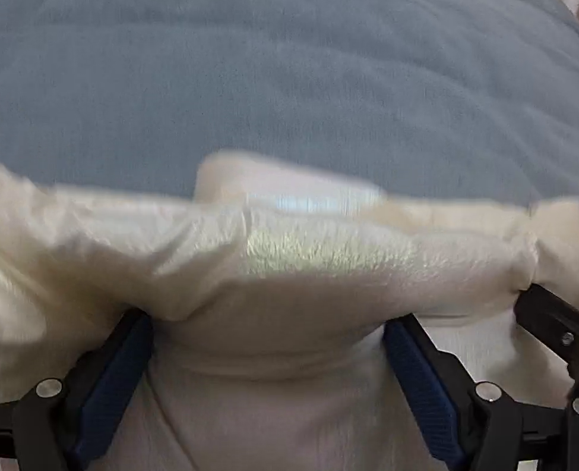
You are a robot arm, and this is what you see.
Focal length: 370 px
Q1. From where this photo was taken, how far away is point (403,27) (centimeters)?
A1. 29 centimeters

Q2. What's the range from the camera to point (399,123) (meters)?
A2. 0.23 meters

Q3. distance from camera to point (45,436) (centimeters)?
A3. 5 centimeters

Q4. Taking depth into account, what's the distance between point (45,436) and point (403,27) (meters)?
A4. 0.37 meters

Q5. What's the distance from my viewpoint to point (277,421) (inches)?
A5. 5 inches

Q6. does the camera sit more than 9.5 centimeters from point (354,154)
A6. yep

